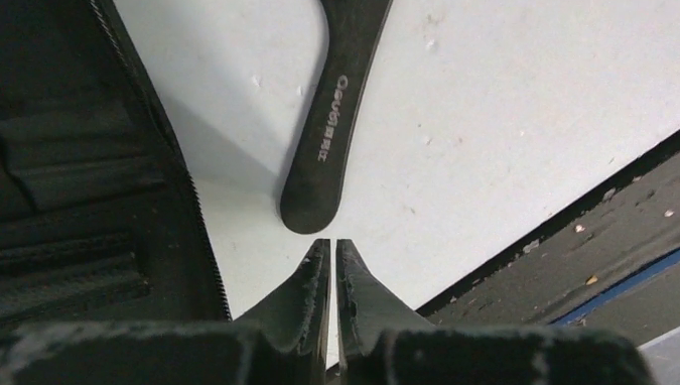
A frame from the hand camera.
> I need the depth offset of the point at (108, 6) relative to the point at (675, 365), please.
-15.4cm
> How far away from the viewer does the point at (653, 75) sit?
14.4cm
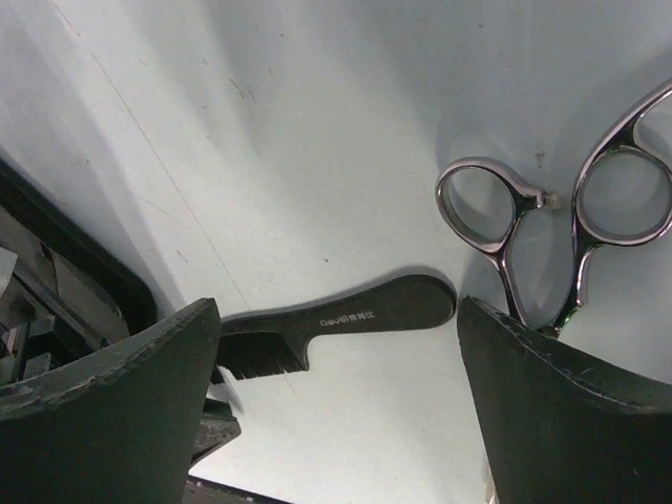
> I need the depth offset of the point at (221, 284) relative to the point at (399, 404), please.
3.5cm
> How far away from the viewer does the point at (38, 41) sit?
21.9cm
